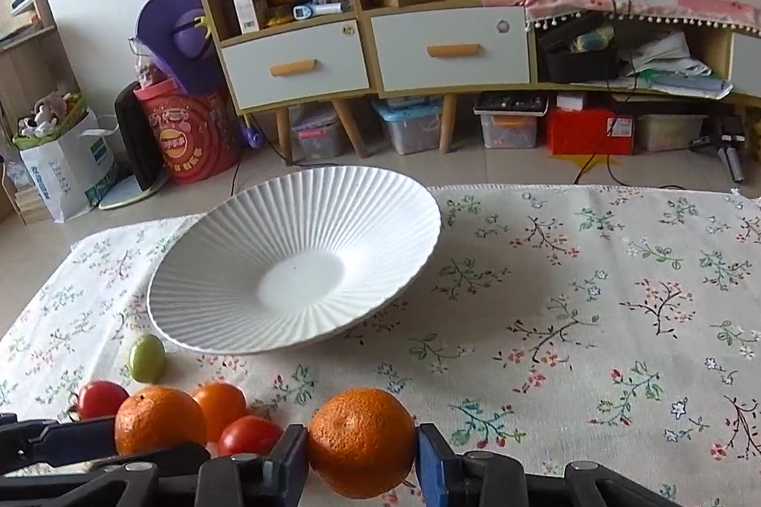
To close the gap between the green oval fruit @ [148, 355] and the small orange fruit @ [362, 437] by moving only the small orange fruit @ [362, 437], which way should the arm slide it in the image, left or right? left
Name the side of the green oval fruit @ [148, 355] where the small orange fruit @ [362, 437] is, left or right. right
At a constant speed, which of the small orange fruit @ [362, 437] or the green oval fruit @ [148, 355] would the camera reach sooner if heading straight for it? the small orange fruit
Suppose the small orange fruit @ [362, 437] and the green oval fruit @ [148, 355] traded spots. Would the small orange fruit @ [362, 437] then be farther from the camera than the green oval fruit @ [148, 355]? yes
